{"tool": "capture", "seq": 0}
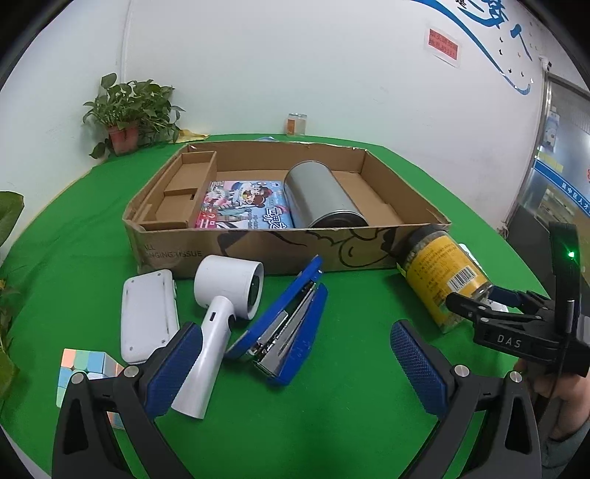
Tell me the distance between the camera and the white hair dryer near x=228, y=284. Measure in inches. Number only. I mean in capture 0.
7.4
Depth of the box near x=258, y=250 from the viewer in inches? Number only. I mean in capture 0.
9.1
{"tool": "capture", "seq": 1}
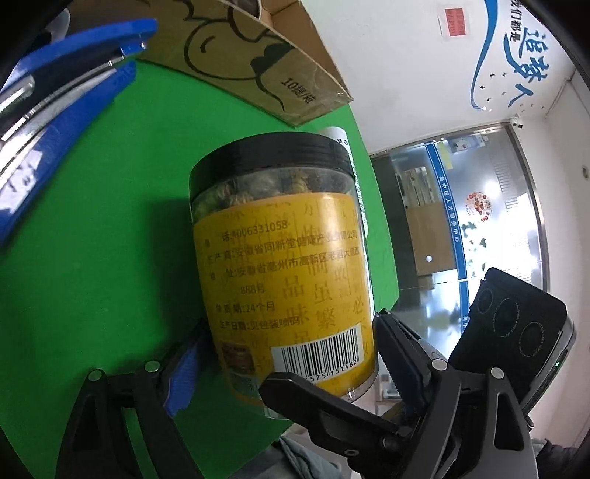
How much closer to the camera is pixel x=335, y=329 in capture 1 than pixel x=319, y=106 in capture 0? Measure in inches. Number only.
35.7
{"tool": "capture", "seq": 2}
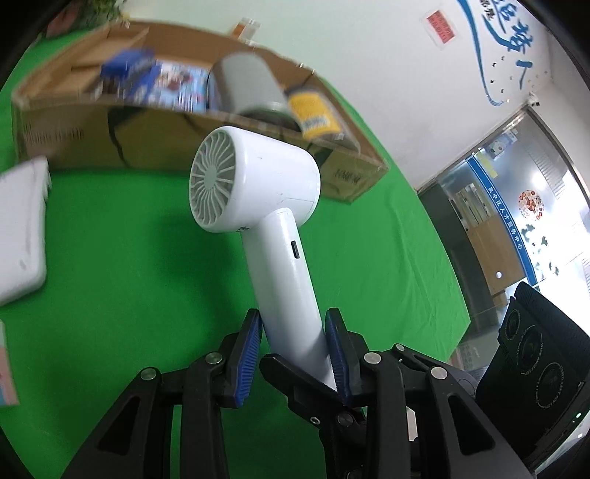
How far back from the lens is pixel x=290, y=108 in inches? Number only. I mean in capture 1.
7.6
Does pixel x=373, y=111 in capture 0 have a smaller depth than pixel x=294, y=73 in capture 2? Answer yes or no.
no
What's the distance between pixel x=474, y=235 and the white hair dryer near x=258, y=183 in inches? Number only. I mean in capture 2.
114.6
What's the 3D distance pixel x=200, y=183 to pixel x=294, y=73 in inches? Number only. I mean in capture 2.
18.9
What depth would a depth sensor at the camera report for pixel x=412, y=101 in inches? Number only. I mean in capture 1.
60.2
